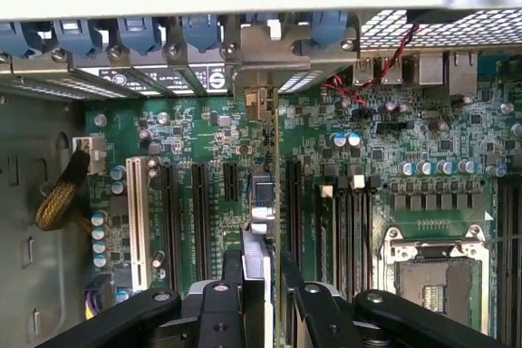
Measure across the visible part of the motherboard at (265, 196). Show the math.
Actual size ~ 28.4 cm
Edge pixels: (91, 196), (516, 196)
Apparent size = 516 - 91 = 425 px
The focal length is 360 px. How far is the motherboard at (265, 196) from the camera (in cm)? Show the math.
Distance = focal length * actual size / apparent size = 360 * 28.4 / 425 = 24.1 cm
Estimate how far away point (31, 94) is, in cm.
17.1
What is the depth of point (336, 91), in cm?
22.9
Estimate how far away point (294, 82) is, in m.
0.169
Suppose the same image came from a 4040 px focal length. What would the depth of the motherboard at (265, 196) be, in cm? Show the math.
Distance = focal length * actual size / apparent size = 4040 * 28.4 / 425 = 270.0 cm
